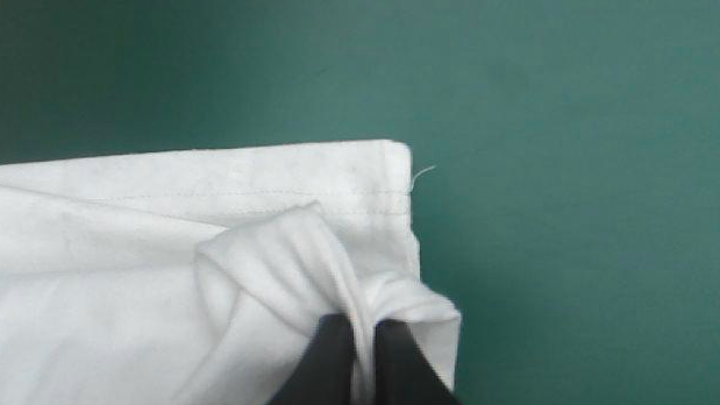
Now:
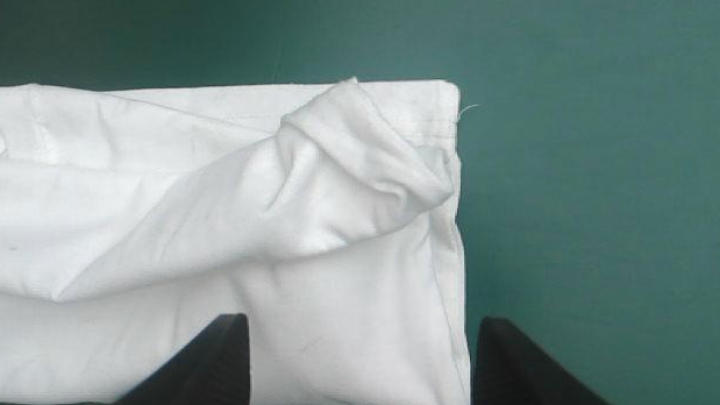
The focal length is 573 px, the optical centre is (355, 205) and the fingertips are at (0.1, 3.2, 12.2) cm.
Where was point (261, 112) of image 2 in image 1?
[154, 189]
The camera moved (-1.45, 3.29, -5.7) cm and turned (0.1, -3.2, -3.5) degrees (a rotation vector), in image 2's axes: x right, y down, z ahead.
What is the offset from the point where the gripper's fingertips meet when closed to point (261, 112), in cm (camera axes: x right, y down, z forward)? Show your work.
In image 1: (154, 189)
Lens distortion: small
Without the rotation = (154, 189) rotated by (-0.1, 3.2, 3.5) degrees = (191, 179)
Disparity in x = 191 - 261 = -70 px
Pixels from centre = 191 - 355 = -164 px
Depth = (focal length * move right - pixels from centre * move ahead) / disparity = (573 * (-1.45) - (-164) * (-5.7)) / (-70) = (-830.85 - 934.8) / (-70) = -1765.65 / (-70) = 25.2 cm
Right of the camera = (x - centre x) * depth / focal length = (261 - 355) * 25.2 / 573 = -4.1 cm
Down from the camera = (y - centre y) * depth / focal length = (112 - 205) * 25.2 / 573 = -4.1 cm
Offset = (right, down, depth) - fingertips = (-4.1, -4.1, 25.2) - (0.1, 3.2, 12.2) = (-4.2, -7.3, 13.0) cm
Between the fingers? no
